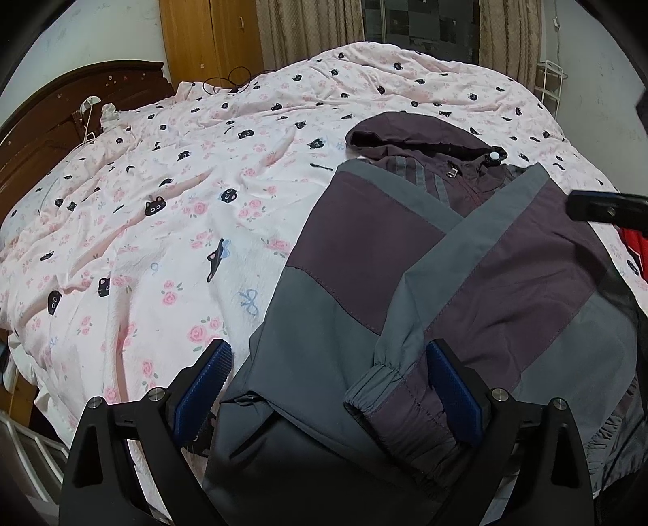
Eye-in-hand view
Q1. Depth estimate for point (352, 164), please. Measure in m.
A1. 0.201 m

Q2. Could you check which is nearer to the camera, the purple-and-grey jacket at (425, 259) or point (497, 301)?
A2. point (497, 301)

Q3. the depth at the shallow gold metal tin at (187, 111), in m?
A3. I don't see any shallow gold metal tin in this image.

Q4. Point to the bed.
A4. (141, 250)

